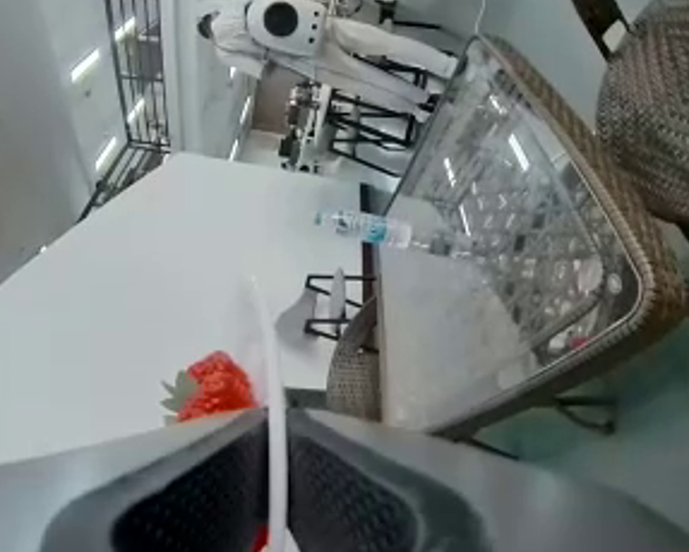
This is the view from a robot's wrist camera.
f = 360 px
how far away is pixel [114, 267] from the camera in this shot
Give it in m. about 2.29 metres
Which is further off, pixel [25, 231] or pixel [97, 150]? pixel [97, 150]
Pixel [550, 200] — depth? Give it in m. about 0.40 metres
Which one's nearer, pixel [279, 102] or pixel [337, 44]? pixel [337, 44]
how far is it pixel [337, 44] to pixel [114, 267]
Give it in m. about 2.12 metres
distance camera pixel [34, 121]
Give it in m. about 4.15 metres
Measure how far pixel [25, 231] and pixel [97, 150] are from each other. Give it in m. about 2.22 metres
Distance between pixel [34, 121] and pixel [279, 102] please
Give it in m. about 5.20 metres
